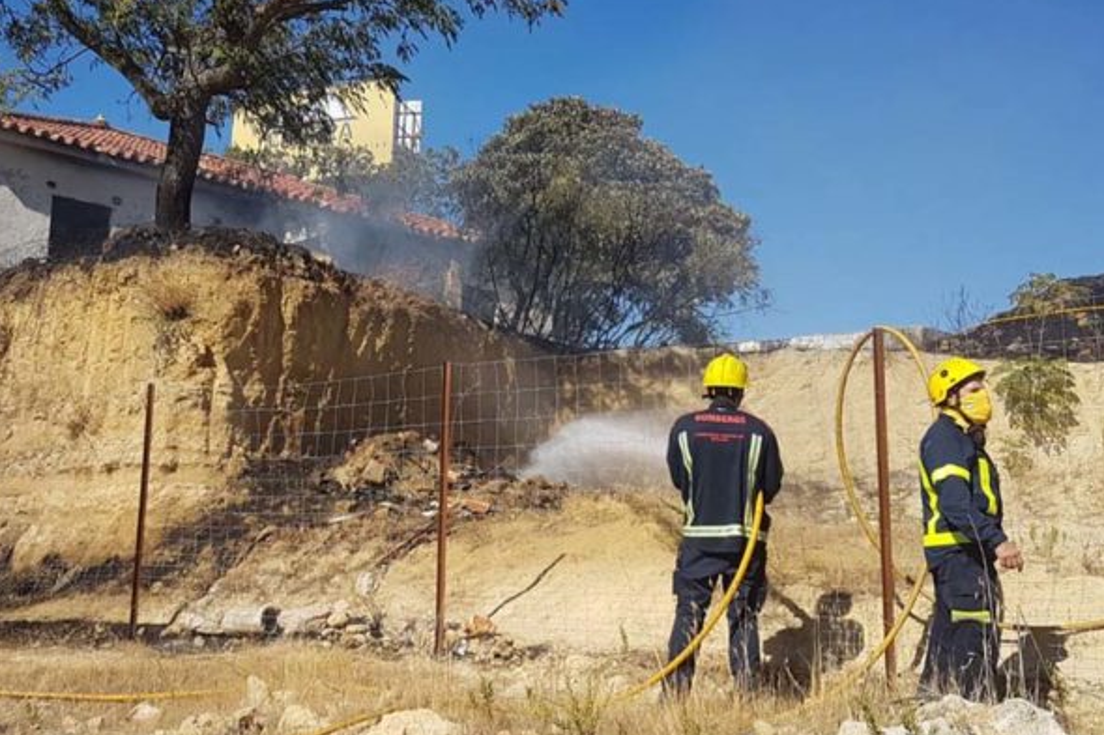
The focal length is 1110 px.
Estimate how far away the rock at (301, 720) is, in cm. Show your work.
Edge pixels: (276, 725), (324, 718)
Physical size ≈ 24.2 cm
Size in pixels = √((324 - 276)² + (725 - 718)²) = 49 px
Distance from the camera = focal length · physical size / size in pixels = 1110 · 24.2 / 49 = 548.2 cm
